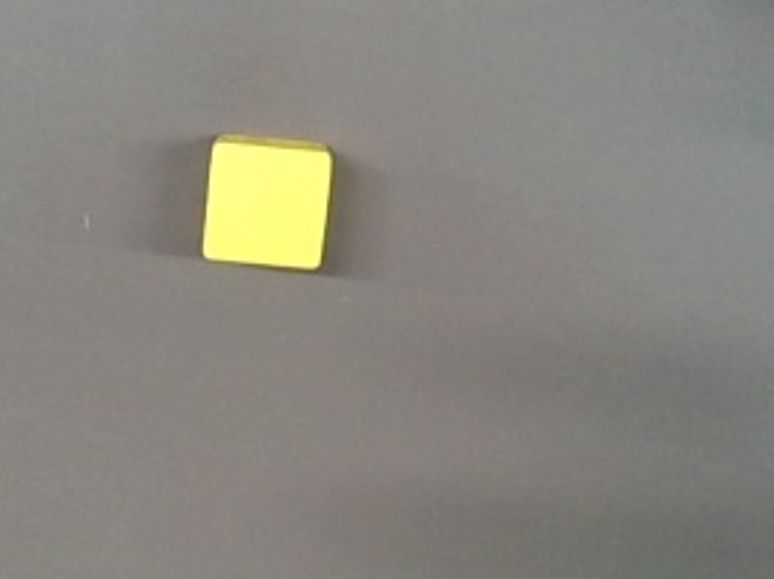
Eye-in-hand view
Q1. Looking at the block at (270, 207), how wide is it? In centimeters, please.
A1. about 5.3 cm

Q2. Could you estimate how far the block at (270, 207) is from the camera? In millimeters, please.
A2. about 460 mm

